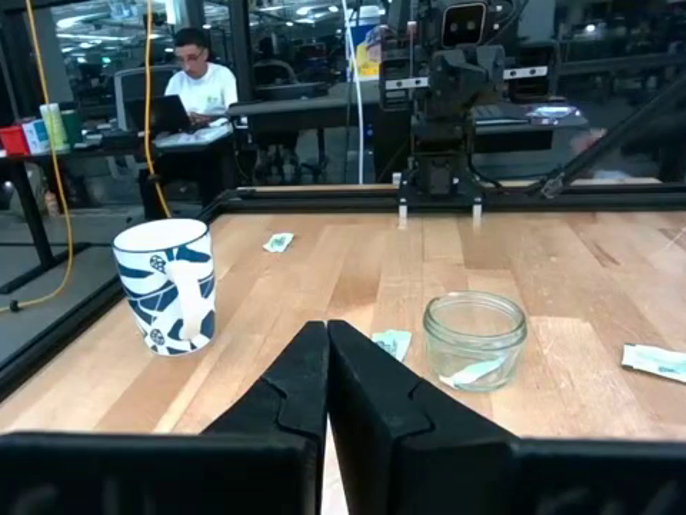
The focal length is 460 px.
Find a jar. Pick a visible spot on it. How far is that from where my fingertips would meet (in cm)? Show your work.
Where the fingertips would meet: at (317, 343), depth: about 11.0 cm
Jar: at (475, 322), depth: about 37.6 cm
Forward = object depth - fingertip depth = 37.6 - 11.0 = 26.6 cm
Right of the fingertips: about 15.3 cm
Down from the fingertips: about 3.0 cm
Straight-line distance = sqrt(forward^2 + right^2 + down^2) = sqrt(26.6^2 + 15.3^2 + 3.0^2) = 30.8 cm
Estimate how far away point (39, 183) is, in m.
3.393
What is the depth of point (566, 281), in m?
0.479
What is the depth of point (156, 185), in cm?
213.3
